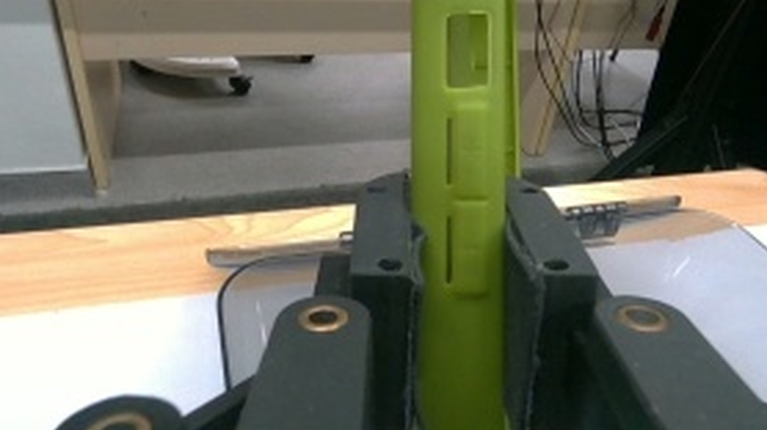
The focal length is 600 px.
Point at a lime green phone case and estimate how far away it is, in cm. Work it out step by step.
Position in the image: (464, 155)
Endpoints: (412, 190), (503, 190)
Apparent span = 503 - 412 = 91 px
Actual span ≈ 1.4 cm
Distance = focal length · actual span / apparent span = 600 · 1.4 / 91 = 9.2 cm
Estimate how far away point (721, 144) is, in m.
1.394
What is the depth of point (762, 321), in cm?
25.8
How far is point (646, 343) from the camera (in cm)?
6.6
